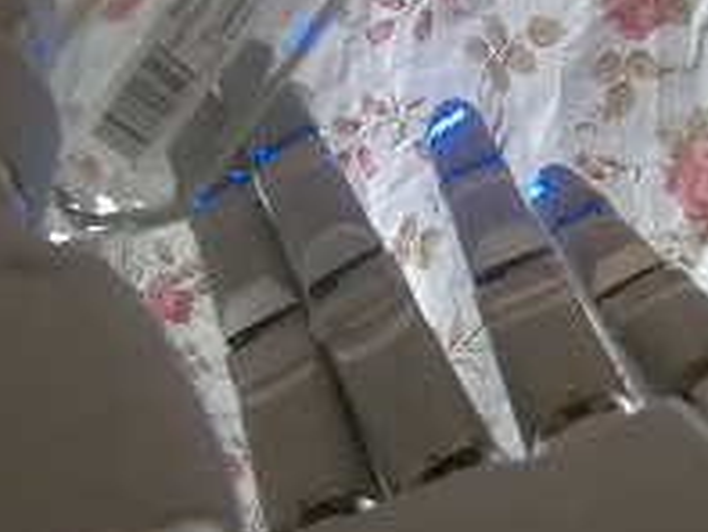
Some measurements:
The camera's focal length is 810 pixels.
Question: Depth estimate for the spot at (663, 41), please.
a. 121 centimetres
b. 74 centimetres
c. 45 centimetres
Answer: c

Question: i need the depth for the spot at (537, 141)
a. 53 centimetres
b. 101 centimetres
Answer: a

Question: Please tell me the depth of the spot at (213, 364) as seen from the camera.
a. 36 centimetres
b. 78 centimetres
c. 168 centimetres
d. 364 centimetres
Answer: b

